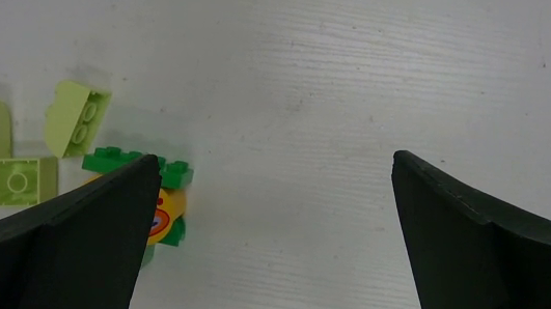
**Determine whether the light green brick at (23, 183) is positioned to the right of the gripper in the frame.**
Nope.

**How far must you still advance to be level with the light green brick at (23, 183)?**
0.052 m.

